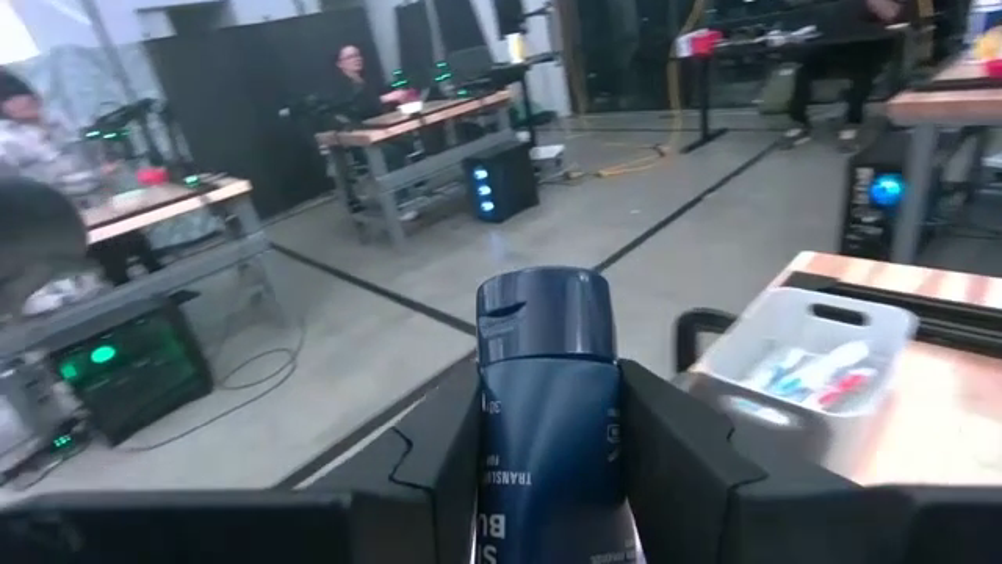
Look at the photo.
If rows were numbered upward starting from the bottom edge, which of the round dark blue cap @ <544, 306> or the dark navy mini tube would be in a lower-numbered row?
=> the dark navy mini tube
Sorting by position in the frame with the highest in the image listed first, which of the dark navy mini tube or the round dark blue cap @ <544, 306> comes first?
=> the round dark blue cap
